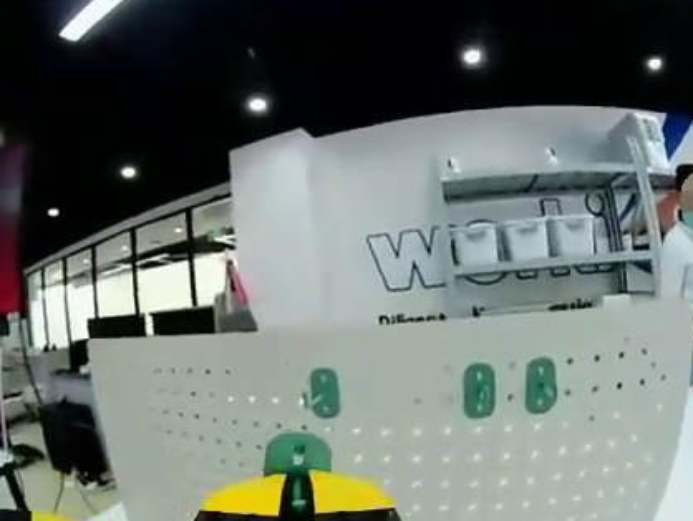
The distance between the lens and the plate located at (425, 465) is 0.8ft.
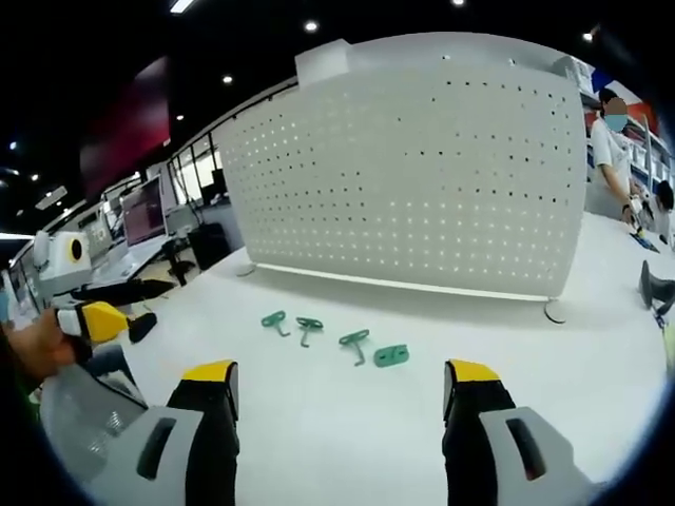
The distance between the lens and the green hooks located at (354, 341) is 1.0ft.
